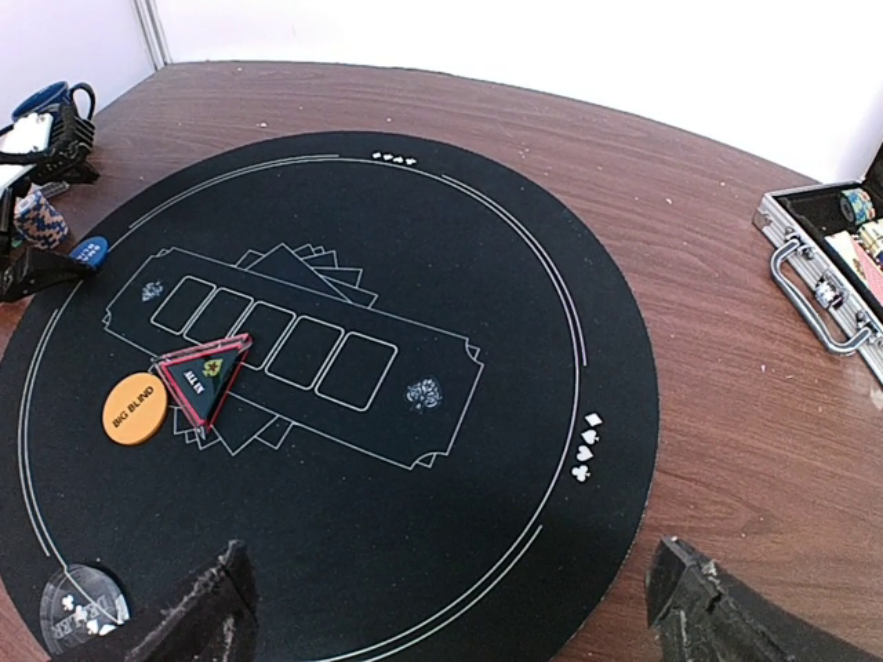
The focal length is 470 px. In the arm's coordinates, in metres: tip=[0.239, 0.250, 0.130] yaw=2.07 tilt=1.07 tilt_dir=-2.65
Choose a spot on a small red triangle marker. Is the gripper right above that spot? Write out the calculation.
Small red triangle marker: pixel (202, 377)
Spot straight below the gripper: (458, 609)
Offset right in the picture ≈ -0.151 m
Offset up in the picture ≈ 0.121 m
Picture right, in the arm's axes = (cos(yaw), sin(yaw)) = (cos(2.07), sin(2.07)) = (-0.479, 0.878)
Picture up, in the arm's axes = (-sin(yaw), cos(yaw)) = (-0.878, -0.479)
Move = offset right × picture right + offset up × picture up = -0.151 × (-0.479, 0.878) + 0.121 × (-0.878, -0.479) = (-0.034, -0.191) m
Goal = tip + move = (0.239, 0.250) + (-0.034, -0.191) = (0.205, 0.059) m
Distance to move = √((-0.034)² + (-0.191)²) = 0.194 m
Lined up (within 0.02 m)? 0.194 ≥ 0.02, so no
